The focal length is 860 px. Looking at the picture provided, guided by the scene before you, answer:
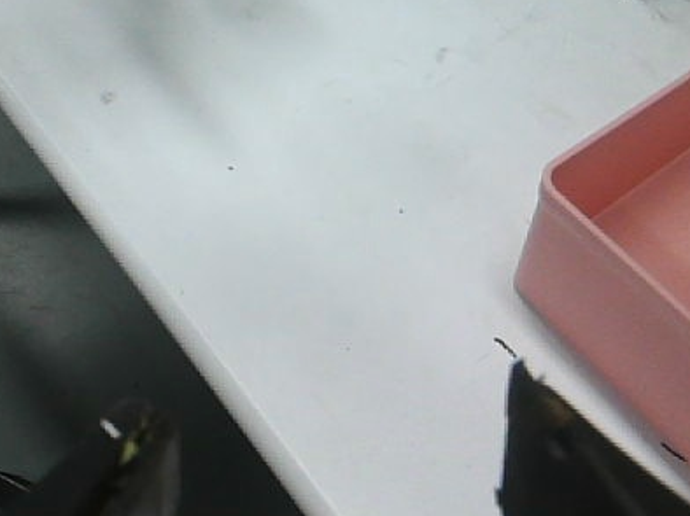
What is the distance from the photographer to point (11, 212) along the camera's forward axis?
1.318 metres

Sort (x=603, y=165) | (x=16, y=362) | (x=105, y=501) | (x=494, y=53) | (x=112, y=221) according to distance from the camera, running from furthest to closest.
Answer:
1. (x=16, y=362)
2. (x=494, y=53)
3. (x=112, y=221)
4. (x=603, y=165)
5. (x=105, y=501)

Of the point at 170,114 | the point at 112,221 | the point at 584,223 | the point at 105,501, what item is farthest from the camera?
the point at 170,114

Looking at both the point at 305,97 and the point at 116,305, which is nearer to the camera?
the point at 305,97

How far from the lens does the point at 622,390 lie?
456mm

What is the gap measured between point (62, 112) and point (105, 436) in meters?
0.464

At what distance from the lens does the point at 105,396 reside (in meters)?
1.187

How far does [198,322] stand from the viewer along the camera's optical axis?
0.463 m

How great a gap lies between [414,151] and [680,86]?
158mm

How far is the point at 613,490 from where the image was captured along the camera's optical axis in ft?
0.282

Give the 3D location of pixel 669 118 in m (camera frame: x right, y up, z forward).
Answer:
(0.177, 0.077, 0.476)

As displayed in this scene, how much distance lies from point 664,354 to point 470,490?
0.113 m

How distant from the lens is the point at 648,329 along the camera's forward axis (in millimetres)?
406

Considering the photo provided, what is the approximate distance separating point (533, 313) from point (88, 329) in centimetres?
88.6

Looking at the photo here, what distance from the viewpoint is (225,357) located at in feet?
1.488

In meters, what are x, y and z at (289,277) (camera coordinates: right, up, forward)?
(-0.031, -0.011, 0.483)

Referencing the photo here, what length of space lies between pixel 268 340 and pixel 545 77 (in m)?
0.267

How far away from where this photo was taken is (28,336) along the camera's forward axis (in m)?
1.221

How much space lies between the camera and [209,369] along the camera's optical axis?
1.491 feet

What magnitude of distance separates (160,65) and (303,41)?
9.8cm

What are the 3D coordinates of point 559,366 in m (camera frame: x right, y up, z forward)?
(0.115, -0.058, 0.471)

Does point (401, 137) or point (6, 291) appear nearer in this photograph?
point (401, 137)
